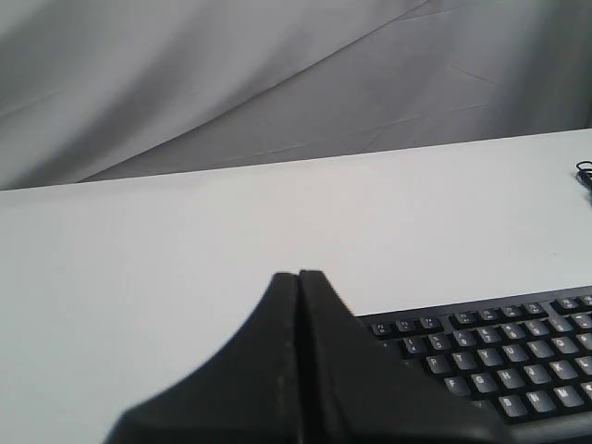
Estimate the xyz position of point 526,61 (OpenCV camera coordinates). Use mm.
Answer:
(502, -302, 993)

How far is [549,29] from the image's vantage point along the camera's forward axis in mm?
963

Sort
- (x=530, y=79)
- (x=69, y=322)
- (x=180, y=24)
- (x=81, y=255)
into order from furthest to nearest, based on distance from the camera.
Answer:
(x=530, y=79) > (x=180, y=24) > (x=81, y=255) > (x=69, y=322)

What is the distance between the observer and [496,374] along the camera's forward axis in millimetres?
311

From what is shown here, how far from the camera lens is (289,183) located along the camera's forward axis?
58.9 centimetres

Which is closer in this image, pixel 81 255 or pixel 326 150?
pixel 81 255

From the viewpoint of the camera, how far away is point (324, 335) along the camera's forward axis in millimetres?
83

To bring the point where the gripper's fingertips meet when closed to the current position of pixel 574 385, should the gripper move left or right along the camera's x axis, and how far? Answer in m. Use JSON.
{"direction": "right", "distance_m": 0.186}

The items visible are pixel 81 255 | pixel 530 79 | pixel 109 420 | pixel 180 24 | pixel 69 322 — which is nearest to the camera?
pixel 109 420

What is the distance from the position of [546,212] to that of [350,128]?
56.3 cm

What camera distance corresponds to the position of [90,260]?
474mm

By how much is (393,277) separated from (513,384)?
0.144 metres

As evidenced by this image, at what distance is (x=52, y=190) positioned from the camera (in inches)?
23.37

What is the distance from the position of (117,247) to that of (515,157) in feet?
1.682

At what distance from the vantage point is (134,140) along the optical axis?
923 mm

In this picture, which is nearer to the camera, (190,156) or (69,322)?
(69,322)

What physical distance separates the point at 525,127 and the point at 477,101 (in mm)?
141

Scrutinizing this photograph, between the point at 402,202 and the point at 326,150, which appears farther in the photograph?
the point at 326,150

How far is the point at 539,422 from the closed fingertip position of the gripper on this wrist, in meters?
0.248

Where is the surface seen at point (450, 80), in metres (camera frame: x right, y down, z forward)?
(0.341, -0.266, 1.003)

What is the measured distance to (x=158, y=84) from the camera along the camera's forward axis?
2.864 ft

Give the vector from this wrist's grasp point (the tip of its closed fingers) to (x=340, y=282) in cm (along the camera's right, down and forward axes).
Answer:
(4.2, 4.4, 30.8)

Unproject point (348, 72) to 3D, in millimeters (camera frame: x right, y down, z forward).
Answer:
(113, -269, 953)

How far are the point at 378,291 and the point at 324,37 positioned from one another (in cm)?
63.3

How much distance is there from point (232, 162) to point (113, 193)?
1.456 ft

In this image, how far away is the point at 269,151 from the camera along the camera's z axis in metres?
1.012

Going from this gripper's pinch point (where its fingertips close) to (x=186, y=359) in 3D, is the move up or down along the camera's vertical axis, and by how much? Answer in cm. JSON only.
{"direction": "down", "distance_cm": 9.2}
